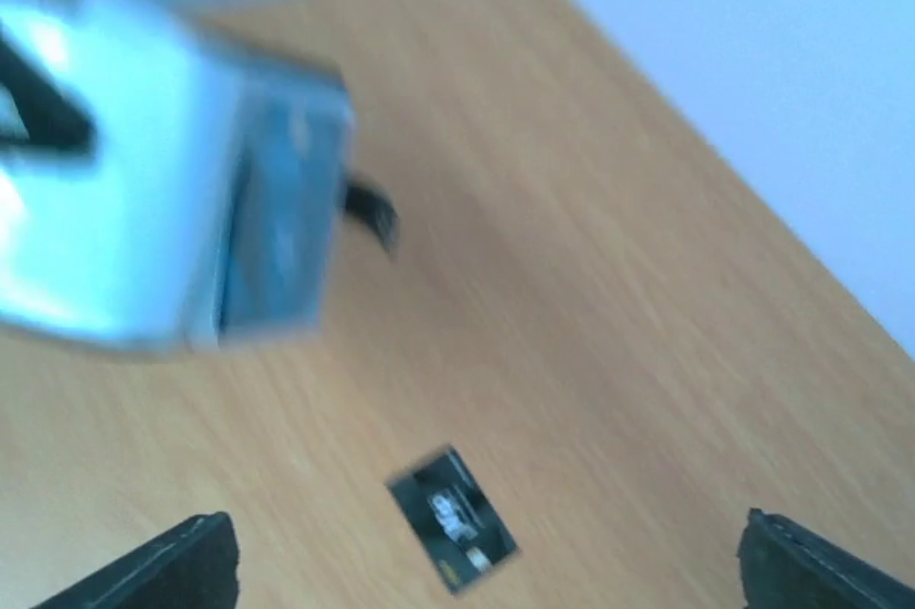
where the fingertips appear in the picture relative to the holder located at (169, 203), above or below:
below
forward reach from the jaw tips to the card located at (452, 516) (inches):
9
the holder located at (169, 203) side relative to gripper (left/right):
left
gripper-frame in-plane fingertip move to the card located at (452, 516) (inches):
left: 1; down: 8
